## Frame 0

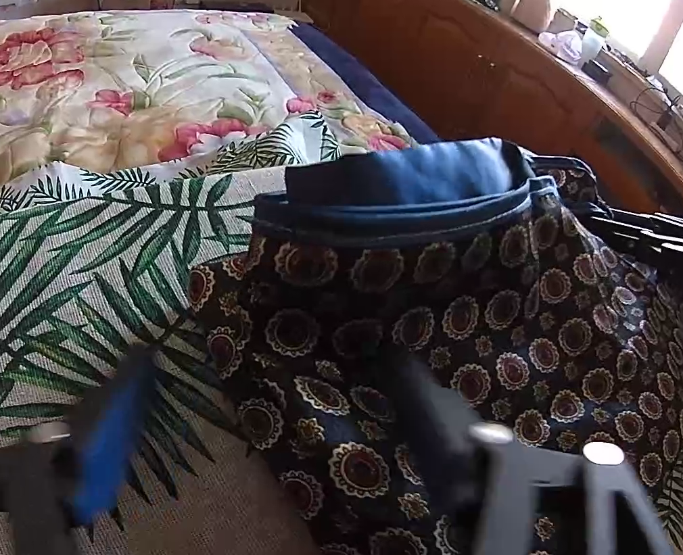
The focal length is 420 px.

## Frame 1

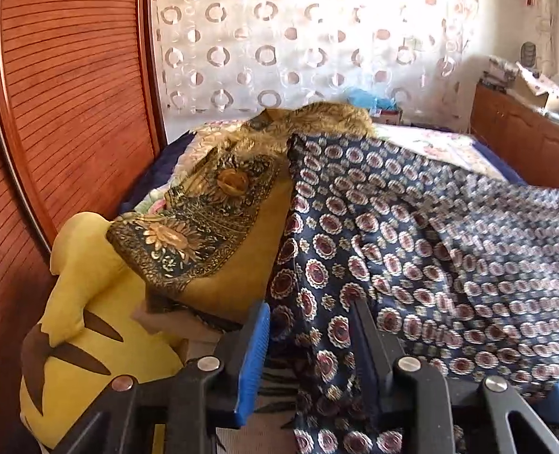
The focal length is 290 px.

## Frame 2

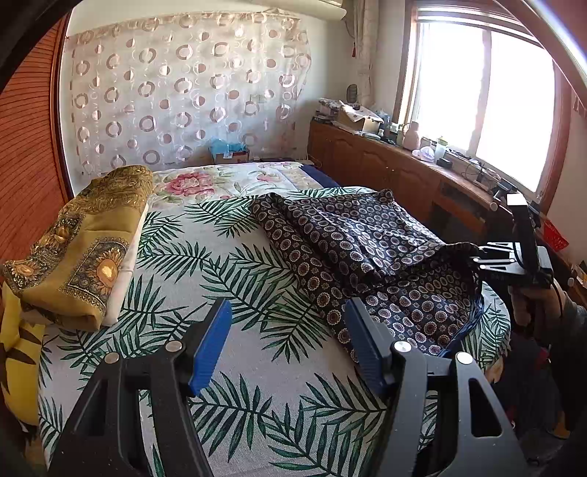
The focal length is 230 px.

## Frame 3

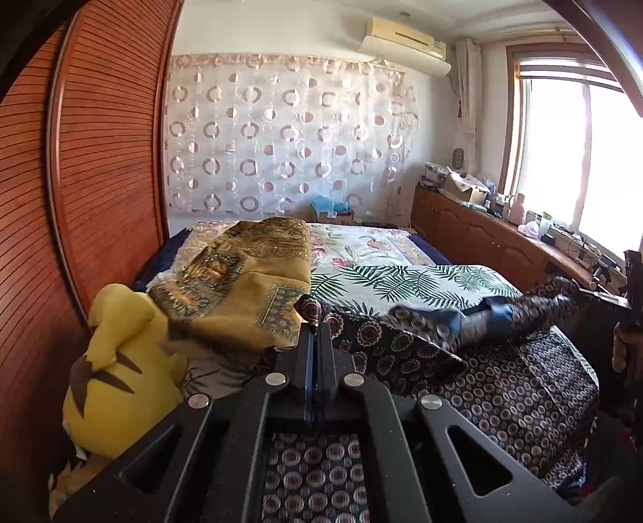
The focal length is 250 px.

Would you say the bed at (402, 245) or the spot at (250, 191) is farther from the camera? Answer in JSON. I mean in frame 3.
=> {"value": "spot at (250, 191)"}
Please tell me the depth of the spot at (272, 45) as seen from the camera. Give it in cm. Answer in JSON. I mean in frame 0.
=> {"value_cm": 88.5}
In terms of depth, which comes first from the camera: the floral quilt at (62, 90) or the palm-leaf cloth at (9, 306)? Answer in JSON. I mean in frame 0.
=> {"value": "palm-leaf cloth"}
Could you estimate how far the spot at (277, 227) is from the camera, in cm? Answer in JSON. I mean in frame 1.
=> {"value_cm": 19.7}
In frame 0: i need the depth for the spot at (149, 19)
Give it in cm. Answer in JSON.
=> {"value_cm": 81.4}
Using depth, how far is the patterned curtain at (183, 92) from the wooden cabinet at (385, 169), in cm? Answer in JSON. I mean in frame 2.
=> {"value_cm": 162.4}
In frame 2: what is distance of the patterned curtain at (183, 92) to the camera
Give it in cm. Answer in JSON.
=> {"value_cm": 132.7}
